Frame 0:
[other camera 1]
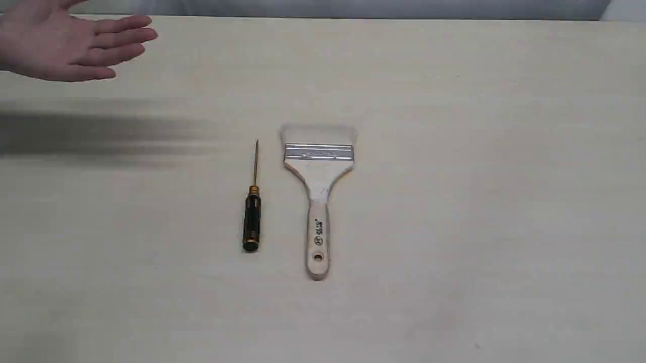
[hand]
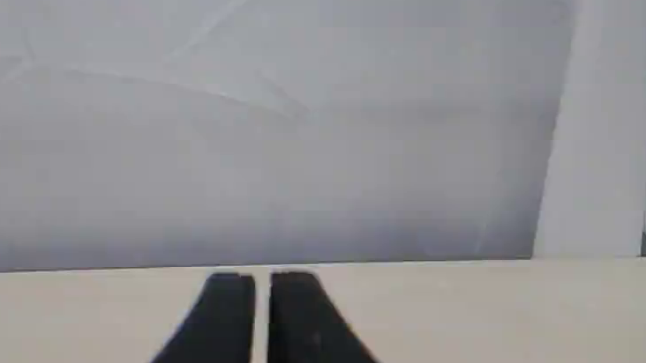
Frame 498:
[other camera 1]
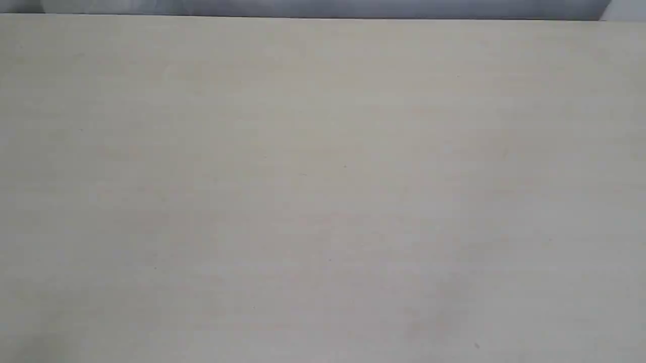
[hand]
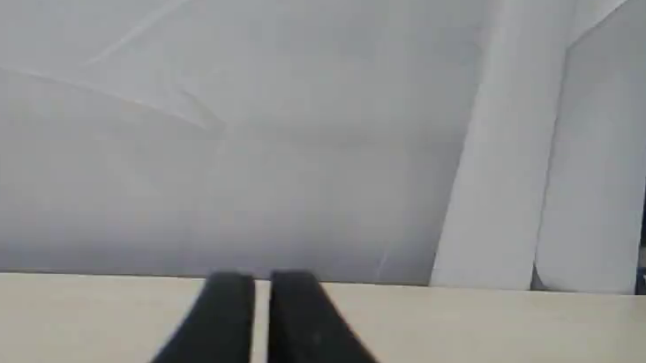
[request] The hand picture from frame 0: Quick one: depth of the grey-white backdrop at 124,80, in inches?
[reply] 26.8
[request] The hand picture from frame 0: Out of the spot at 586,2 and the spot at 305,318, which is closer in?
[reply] spot at 305,318
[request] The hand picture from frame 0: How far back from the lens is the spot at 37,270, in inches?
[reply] 28.9
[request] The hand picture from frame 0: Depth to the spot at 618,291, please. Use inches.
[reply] 27.4
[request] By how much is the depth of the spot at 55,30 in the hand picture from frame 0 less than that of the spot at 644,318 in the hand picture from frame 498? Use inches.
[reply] 4.4
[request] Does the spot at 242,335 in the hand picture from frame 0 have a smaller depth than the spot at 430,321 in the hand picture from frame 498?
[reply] Yes
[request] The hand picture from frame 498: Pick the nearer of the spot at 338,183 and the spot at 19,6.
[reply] spot at 19,6
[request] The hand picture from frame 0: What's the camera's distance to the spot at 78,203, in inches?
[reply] 28.2
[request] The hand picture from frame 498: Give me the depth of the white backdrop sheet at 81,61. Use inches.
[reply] 26.1
